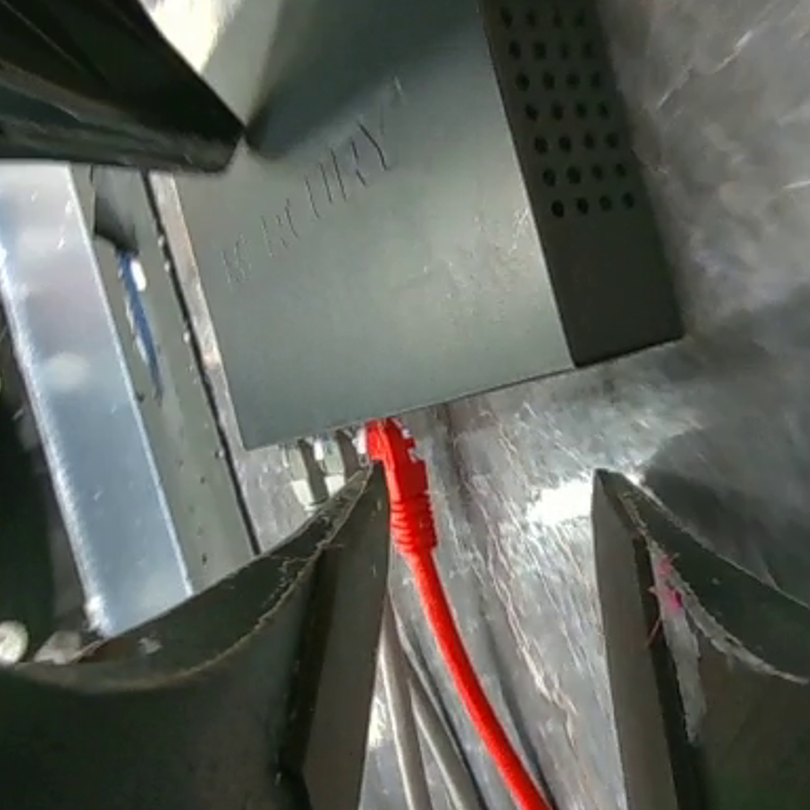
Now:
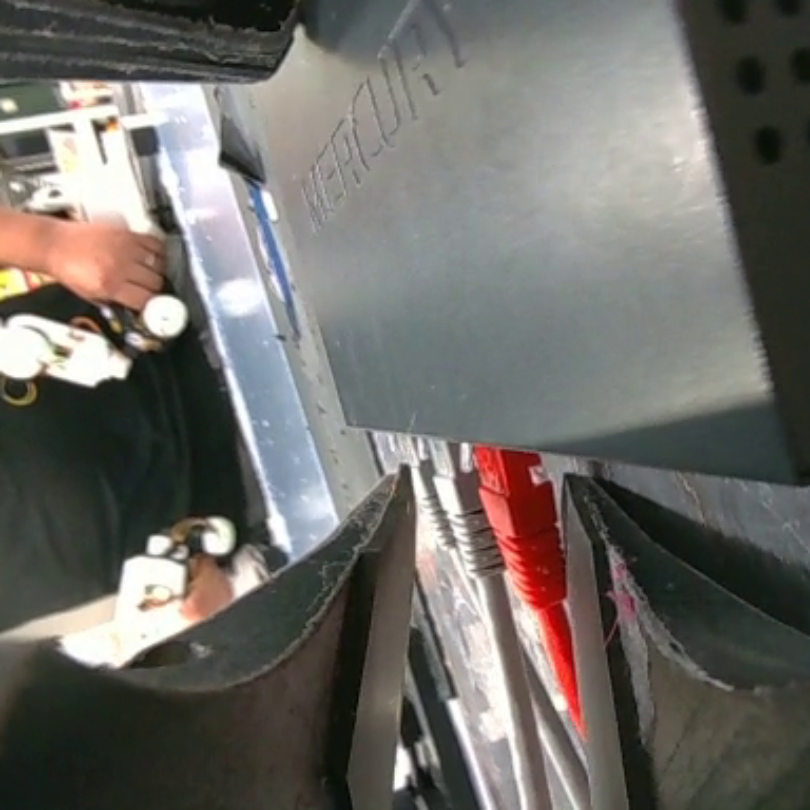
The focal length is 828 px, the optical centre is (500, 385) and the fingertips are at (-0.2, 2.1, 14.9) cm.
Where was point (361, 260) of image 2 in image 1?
[281, 296]
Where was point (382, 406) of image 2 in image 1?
[287, 409]
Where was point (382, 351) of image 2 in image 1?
[293, 363]
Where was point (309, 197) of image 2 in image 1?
[229, 261]
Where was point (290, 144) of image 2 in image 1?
[217, 221]
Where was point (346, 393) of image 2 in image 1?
[247, 416]
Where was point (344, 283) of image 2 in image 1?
[259, 317]
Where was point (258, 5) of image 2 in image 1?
[220, 125]
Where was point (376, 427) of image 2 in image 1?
[274, 440]
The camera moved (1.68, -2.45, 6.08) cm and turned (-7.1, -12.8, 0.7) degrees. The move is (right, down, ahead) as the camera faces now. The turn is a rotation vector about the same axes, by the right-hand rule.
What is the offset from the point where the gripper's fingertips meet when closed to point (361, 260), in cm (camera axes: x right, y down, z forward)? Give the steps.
In image 1: (281, 296)
Lens distortion: small
Corrected for the turn = (281, 296) rotated by (7.1, 12.8, -0.7) degrees = (467, 196)
Disparity in x = 467 − 361 = 106 px
Pixels from centre = 467 − 500 = -33 px
Depth = (focal length × move right − pixels from centre × move ahead) ÷ disparity = (828 × 1.68 − (-33) × 6.08) ÷ 106 = (1391.04 − (-200.64)) ÷ 106 = 1591.68 ÷ 106 = 15.0 cm
Right of the camera = (x − centre x) × depth ÷ focal length = (361 − 500) × 15.0 ÷ 828 = -2.5 cm
Down from the camera = (y − centre y) × depth ÷ focal length = (260 − 385) × 15.0 ÷ 828 = -2.3 cm
Offset = (right, down, depth) − fingertips = (-2.5, -2.3, 15.0) − (-0.2, 2.1, 14.9) = (-2.3, -4.4, 0.1) cm
Between the fingers? no
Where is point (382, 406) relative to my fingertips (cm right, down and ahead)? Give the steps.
In image 1: (287, 409)
Lens distortion: small
Corrected for the turn = (287, 409) rotated by (7.1, 12.8, -0.7) degrees = (476, 308)
Disparity in y = 308 − 406 = -98 px
Pixels from centre = 308 − 385 = -77 px
Depth = (focal length × move down − pixels from centre × move ahead) ÷ disparity = (828 × (-2.45) − (-77) × 6.08) ÷ (-98) = (-2028.6 − (-468.16)) ÷ (-98) = -1560.44 ÷ (-98) = 15.9 cm
Right of the camera = (x − centre x) × depth ÷ focal length = (382 − 500) × 15.9 ÷ 828 = -2.3 cm
Down from the camera = (y − centre y) × depth ÷ focal length = (406 − 385) × 15.9 ÷ 828 = 0.4 cm
Offset = (right, down, depth) − fingertips = (-2.3, 0.4, 15.9) − (-0.2, 2.1, 14.9) = (-2.1, -1.7, 1.0) cm
Between the fingers? no
